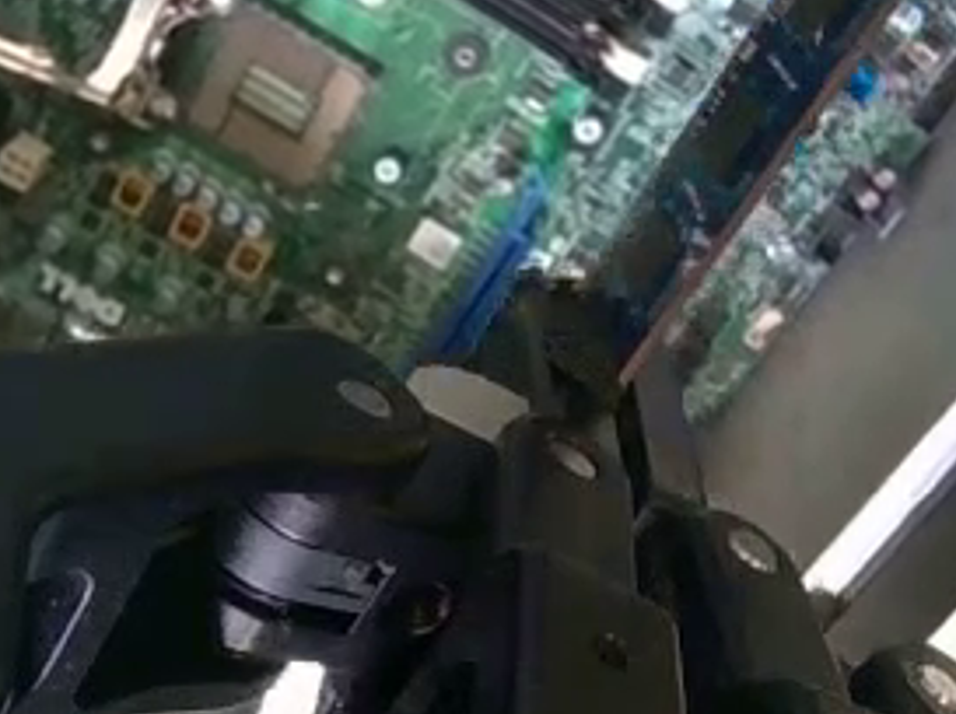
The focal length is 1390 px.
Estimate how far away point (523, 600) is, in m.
0.094
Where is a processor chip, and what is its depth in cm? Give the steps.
Pixel: (281, 96)
Edges: (210, 60), (341, 135)
Span in pixels = √((341 − 210)² + (135 − 60)²) = 151 px
Real span ≈ 4.0 cm
Distance = focal length × real span / span in pixels = 1390 × 4.0 / 151 = 36.8 cm
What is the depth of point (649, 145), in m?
0.385
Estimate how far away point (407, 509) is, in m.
0.112
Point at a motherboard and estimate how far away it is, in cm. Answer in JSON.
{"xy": [337, 36], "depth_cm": 37.3}
